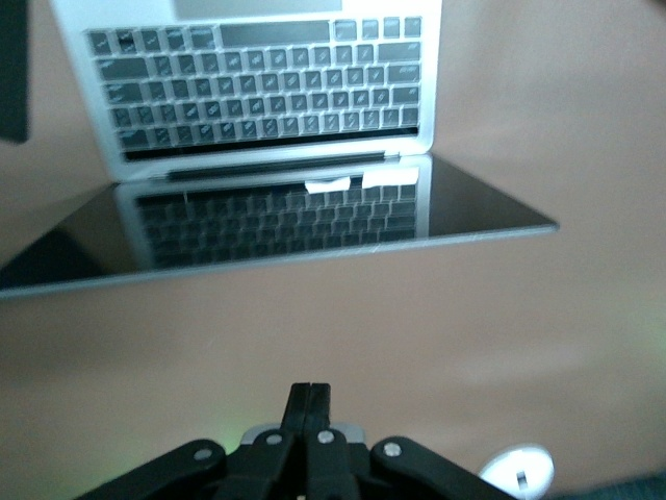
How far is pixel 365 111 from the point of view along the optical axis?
373 mm

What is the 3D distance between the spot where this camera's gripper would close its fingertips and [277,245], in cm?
10.3

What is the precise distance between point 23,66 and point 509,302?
0.551m

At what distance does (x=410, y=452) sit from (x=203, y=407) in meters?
0.466

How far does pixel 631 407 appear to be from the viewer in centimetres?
66.8

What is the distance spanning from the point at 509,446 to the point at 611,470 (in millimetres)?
261

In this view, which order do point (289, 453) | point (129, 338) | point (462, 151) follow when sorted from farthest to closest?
point (129, 338)
point (462, 151)
point (289, 453)

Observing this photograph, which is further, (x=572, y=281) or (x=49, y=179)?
(x=572, y=281)

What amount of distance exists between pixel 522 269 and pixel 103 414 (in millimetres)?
543

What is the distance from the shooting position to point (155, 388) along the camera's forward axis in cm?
48.2

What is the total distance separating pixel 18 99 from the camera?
0.326 m

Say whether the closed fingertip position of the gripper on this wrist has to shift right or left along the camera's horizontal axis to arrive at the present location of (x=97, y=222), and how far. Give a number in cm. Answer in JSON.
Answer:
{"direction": "left", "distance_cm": 15.9}

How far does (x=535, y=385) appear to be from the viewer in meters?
0.600

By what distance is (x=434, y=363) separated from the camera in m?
0.542

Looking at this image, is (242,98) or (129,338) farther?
(129,338)

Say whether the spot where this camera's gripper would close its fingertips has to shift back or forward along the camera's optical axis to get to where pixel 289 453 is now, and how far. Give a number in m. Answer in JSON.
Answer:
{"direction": "back", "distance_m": 0.053}

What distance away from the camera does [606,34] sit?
382 mm

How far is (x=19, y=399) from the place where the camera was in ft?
1.499

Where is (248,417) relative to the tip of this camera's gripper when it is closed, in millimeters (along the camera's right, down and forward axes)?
(-106, 152, 365)

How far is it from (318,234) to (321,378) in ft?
1.056

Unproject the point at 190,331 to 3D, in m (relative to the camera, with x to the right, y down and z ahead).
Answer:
(-0.164, 0.087, 0.455)

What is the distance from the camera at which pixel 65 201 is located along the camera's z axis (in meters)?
0.368

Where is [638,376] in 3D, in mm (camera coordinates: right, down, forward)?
(478, 193, 633)

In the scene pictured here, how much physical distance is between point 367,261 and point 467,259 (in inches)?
4.78

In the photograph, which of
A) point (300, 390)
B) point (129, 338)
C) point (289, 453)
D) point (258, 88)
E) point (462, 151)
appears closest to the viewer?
point (289, 453)

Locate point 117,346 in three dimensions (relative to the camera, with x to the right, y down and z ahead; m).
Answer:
(-0.245, 0.102, 0.447)

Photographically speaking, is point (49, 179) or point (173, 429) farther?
point (173, 429)
